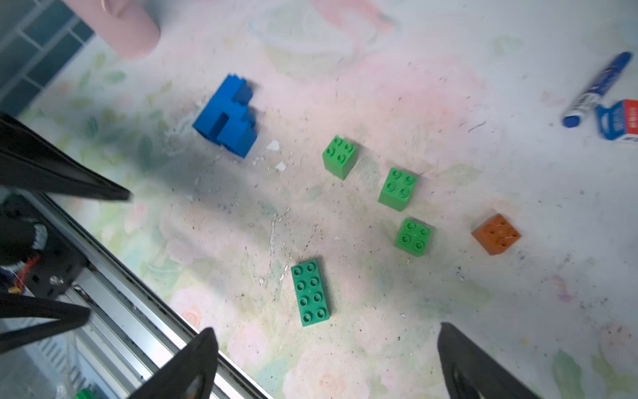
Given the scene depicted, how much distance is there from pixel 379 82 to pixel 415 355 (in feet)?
1.134

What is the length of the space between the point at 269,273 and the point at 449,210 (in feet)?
0.785

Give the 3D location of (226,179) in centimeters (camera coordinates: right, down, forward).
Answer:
(-14.2, -3.6, 33.5)

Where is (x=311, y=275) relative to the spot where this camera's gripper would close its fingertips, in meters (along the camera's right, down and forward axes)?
(-0.012, 0.026, 0.168)

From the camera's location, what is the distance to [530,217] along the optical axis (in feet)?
0.877

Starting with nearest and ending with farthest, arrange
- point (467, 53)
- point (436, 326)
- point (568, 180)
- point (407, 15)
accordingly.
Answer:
point (436, 326)
point (568, 180)
point (467, 53)
point (407, 15)

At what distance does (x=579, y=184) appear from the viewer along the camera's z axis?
27.0cm

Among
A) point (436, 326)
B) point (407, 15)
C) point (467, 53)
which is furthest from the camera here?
point (407, 15)

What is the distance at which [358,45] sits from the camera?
373 millimetres

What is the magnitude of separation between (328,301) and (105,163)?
1.386 feet

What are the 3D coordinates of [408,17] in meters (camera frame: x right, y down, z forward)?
(0.145, -0.293, 0.374)

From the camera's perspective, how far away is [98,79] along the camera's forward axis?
43.2cm

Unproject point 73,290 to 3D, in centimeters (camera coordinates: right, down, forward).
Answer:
(-35.4, 11.2, 31.9)

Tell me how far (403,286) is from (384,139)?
18.4cm

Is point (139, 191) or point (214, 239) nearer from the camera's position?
point (214, 239)

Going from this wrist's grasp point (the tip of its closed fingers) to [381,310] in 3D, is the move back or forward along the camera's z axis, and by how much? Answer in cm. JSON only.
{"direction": "forward", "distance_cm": 16.6}

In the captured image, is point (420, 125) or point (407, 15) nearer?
point (420, 125)

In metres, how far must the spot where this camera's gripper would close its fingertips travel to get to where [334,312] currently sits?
0.186

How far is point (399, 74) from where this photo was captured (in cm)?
34.6

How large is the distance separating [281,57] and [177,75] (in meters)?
0.197

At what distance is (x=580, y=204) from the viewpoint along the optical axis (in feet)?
0.867

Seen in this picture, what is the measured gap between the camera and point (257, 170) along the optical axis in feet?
1.090

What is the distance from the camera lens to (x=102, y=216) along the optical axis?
1.141ft

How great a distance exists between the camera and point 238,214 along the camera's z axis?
1.041 feet

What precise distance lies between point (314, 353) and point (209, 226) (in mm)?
208

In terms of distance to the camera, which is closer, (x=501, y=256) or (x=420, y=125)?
(x=501, y=256)

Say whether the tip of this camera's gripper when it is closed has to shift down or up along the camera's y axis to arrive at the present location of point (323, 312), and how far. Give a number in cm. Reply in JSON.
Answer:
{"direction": "down", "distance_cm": 6.0}
